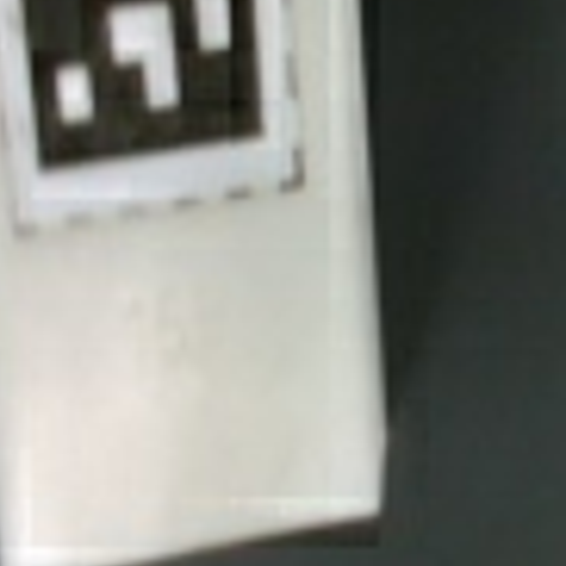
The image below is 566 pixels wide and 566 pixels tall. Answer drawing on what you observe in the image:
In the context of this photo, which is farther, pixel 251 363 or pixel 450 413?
pixel 450 413

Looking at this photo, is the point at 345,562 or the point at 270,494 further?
the point at 345,562

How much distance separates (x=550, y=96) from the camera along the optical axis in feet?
0.392

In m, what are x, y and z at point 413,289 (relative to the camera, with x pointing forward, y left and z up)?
(0.125, -0.017, 0.000)

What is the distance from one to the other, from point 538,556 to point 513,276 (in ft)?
0.073

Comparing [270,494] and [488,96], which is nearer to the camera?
[270,494]

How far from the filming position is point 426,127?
121 mm

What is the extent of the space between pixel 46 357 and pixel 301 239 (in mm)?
24

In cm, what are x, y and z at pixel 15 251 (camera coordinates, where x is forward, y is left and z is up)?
(9.2, 2.3, 0.2)

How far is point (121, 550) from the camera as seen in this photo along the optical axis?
95 millimetres

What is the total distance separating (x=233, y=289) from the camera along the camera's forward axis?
3.58 inches

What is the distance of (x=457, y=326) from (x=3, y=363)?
0.057m

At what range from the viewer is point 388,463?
129 mm

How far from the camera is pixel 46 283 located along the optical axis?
3.62 inches

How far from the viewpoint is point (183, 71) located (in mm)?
88

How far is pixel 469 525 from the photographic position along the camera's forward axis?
0.129 meters

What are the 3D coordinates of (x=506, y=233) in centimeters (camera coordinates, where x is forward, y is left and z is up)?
(12.2, -2.8, 0.4)

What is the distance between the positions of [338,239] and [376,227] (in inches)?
1.39

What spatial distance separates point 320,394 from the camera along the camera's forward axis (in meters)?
0.092

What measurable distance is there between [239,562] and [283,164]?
52 millimetres
